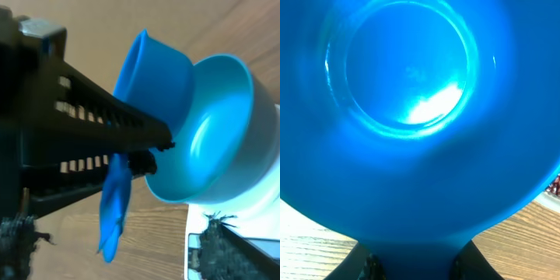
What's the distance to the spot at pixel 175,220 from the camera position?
15.4 inches, roughly.
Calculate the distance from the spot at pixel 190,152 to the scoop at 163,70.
They're about 8.1 inches apart.
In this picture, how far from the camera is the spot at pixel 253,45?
15.4 inches.
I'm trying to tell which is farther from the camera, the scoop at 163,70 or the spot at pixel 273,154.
I think the spot at pixel 273,154.
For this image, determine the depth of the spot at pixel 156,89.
It's about 6.1 inches away.
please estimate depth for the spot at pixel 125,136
Roughly 4.4 inches from the viewpoint.
